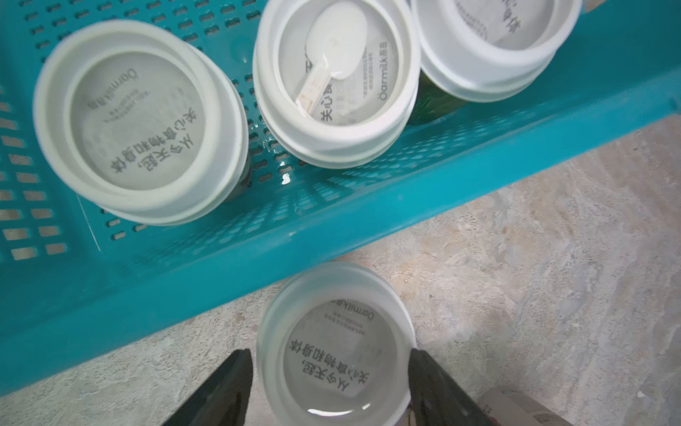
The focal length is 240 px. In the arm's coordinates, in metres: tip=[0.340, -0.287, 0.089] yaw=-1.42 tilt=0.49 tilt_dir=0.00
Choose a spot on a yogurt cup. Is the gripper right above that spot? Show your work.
Yogurt cup: at (140, 116)
Spot straight below the gripper: (323, 299)
Error right in the image ≈ -0.073 m
Error up in the image ≈ 0.088 m
Image right, in the arm's axes = (cos(yaw), sin(yaw)) = (cos(-1.42), sin(-1.42)) = (0.150, -0.989)
Image up, in the arm's axes = (-sin(yaw), cos(yaw)) = (0.989, 0.150)
Move = error right × image right + error up × image up = -0.073 × (0.150, -0.989) + 0.088 × (0.989, 0.150) = (0.076, 0.085) m
Target = tip + move = (0.340, -0.287) + (0.076, 0.085) = (0.416, -0.202) m
Distance to move = √(0.076² + 0.085²) = 0.114 m
Lined up (within 0.02 m)? 0.114 ≥ 0.02, so no
